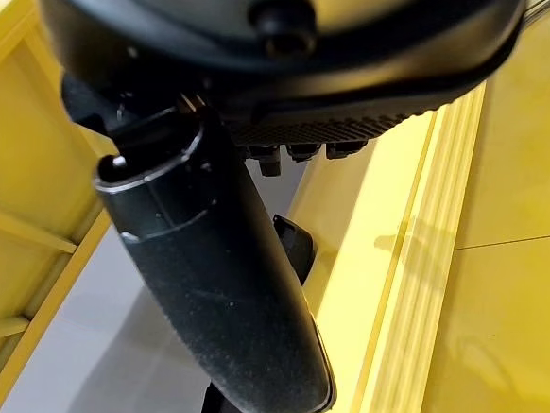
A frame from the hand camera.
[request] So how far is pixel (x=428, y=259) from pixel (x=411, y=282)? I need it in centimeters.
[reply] about 2.6 centimeters
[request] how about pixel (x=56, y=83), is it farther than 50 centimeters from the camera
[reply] no
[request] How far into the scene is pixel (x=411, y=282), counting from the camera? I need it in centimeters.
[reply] about 22.8 centimeters
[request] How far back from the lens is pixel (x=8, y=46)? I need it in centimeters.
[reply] about 20.7 centimeters
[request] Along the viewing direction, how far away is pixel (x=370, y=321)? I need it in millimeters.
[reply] about 226 millimeters
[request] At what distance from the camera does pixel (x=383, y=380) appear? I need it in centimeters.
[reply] about 20.0 centimeters
